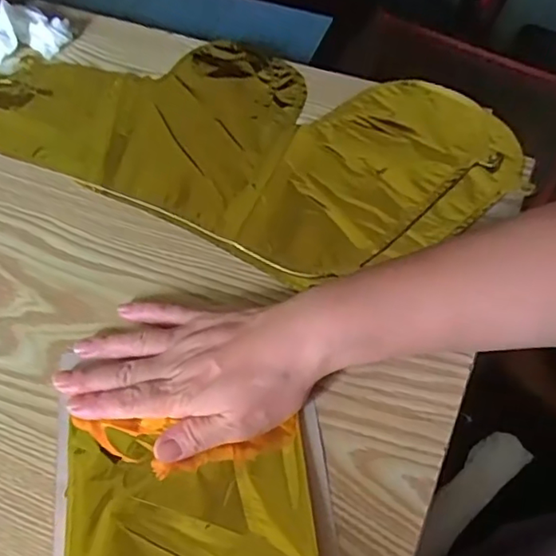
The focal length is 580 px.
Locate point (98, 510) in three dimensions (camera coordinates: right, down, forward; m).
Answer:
(-0.101, 0.131, 0.304)

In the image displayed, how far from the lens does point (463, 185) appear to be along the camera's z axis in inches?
18.02

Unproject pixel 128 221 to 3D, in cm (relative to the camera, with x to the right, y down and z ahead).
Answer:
(-11.5, -4.1, 44.6)

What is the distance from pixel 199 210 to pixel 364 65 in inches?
26.29

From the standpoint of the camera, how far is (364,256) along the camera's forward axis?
1.409ft

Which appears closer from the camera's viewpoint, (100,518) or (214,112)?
(100,518)

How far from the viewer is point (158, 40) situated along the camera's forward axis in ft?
1.801

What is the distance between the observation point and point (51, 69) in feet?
1.743

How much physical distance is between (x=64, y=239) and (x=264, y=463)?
0.230m

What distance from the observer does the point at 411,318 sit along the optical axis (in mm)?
328

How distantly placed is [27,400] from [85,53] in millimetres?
340

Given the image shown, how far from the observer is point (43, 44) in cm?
55.3

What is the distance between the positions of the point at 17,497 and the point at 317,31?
511 millimetres

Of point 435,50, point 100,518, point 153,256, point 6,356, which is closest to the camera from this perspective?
point 100,518

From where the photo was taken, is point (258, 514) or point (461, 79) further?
point (461, 79)

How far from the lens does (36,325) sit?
39.4 centimetres

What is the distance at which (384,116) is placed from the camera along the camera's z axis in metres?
0.496

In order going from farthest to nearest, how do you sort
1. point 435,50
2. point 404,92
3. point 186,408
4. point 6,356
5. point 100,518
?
point 435,50, point 404,92, point 6,356, point 186,408, point 100,518

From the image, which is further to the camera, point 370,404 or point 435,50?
point 435,50

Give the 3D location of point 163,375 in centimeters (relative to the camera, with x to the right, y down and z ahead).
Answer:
(-7.1, 6.1, 34.6)

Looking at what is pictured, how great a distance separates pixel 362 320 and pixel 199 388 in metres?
0.102

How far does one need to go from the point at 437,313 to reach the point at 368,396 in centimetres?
7.2

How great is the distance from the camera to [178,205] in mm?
448
